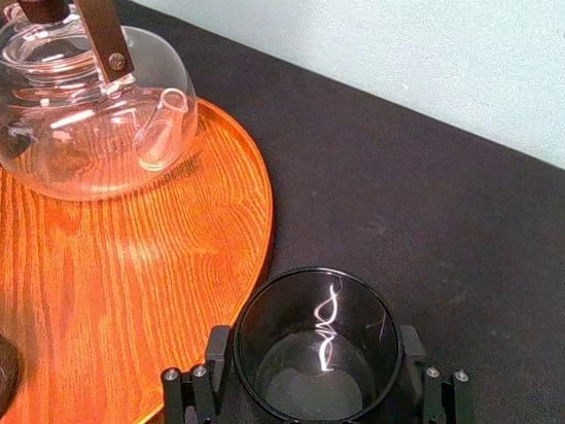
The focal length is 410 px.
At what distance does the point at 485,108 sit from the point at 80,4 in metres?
0.277

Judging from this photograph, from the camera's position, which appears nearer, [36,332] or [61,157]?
[36,332]

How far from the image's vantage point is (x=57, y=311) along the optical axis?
23.5 cm

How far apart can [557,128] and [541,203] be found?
0.058 m

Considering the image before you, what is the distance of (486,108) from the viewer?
305 millimetres

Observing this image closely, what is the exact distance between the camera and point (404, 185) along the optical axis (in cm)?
28.8

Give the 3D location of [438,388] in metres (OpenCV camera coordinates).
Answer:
(0.057, 0.064, 0.144)

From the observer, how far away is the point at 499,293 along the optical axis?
0.225 metres

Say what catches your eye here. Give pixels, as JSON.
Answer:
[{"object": "glass", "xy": [317, 339]}]

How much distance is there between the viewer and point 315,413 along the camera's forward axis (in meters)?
0.182

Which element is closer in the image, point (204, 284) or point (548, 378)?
point (548, 378)

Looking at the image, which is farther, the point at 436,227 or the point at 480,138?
the point at 480,138

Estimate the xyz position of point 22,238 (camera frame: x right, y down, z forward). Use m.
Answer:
(-0.174, 0.018, 0.276)

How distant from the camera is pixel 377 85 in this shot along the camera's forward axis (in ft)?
1.197

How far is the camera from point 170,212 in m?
0.283

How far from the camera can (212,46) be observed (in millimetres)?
453

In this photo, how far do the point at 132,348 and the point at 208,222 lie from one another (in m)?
0.091

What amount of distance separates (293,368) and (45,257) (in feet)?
0.584
